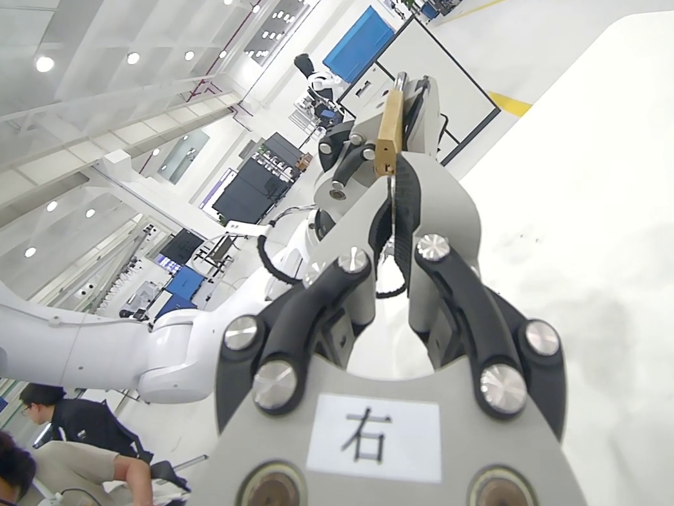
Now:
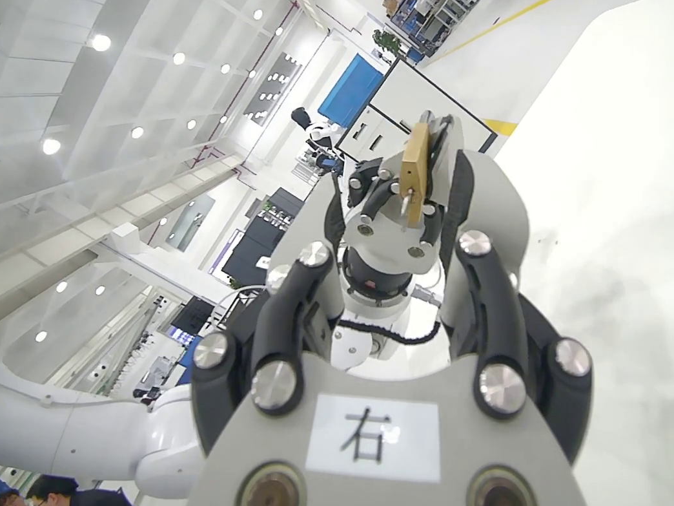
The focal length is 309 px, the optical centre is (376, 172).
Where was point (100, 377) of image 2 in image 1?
[87, 295]
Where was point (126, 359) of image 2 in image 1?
[114, 281]
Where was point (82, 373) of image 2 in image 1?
[70, 291]
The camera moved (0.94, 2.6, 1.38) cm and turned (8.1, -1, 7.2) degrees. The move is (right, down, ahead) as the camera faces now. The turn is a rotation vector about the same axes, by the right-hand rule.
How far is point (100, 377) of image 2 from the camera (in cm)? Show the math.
Match in image 1: (87, 295)
Lens distortion: too large to triangulate
Estimated depth ≈ 545.2 cm
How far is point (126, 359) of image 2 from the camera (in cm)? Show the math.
Match in image 1: (114, 281)
Lens distortion: too large to triangulate
Estimated depth ≈ 603.0 cm
